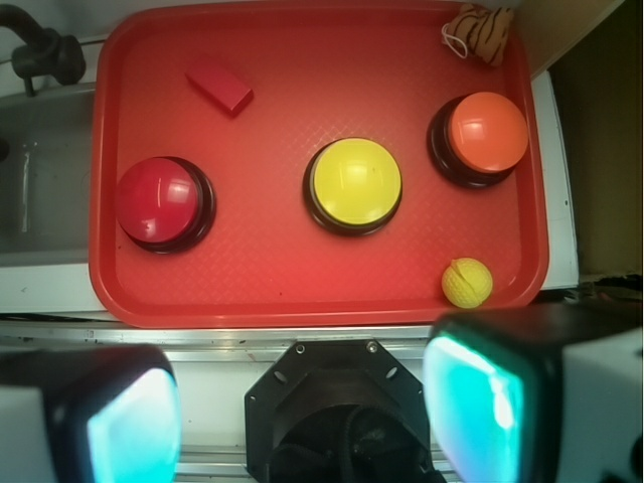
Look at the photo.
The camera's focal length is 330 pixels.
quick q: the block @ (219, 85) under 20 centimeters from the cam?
No.
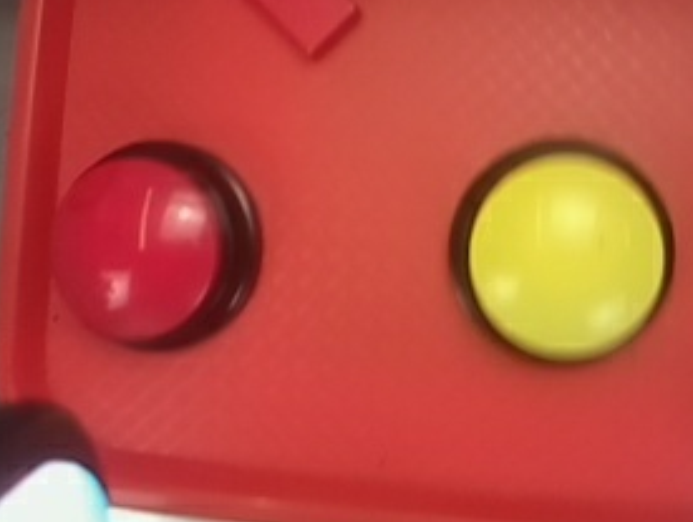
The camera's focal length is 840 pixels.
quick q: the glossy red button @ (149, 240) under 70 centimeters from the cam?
Yes.
